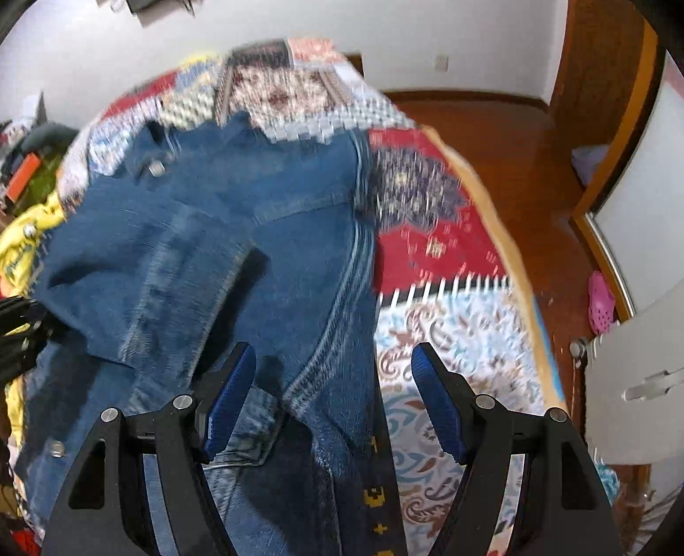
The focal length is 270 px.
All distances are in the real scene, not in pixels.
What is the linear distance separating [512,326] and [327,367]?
0.425 feet

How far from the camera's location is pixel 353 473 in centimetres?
10.7

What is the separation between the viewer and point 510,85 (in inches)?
46.63

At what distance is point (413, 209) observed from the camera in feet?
0.66

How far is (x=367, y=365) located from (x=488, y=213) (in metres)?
0.19

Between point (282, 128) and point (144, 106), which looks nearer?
point (282, 128)

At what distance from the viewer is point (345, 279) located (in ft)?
0.50

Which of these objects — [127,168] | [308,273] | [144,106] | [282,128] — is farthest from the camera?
[144,106]

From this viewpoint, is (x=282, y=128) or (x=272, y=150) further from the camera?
(x=282, y=128)

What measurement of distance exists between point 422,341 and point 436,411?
68 millimetres

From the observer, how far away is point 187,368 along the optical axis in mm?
131

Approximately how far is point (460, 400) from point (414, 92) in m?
1.66

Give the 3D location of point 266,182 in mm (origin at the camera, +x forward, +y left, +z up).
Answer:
(214, 63, 81)

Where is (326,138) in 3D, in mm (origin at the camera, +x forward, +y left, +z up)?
(291, 17, 165)

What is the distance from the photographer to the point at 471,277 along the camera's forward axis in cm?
17.0

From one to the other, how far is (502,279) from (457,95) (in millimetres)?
1664

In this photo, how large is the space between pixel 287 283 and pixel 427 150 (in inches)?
8.09

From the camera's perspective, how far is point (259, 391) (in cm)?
13.6

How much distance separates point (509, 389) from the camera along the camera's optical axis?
13.3 centimetres

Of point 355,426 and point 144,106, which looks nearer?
point 355,426

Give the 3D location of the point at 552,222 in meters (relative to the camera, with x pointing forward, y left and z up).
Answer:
(0.819, -0.838, 0.220)

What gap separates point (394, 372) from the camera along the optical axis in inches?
5.50

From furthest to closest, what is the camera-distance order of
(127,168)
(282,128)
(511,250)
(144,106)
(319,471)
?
(144,106), (282,128), (127,168), (511,250), (319,471)
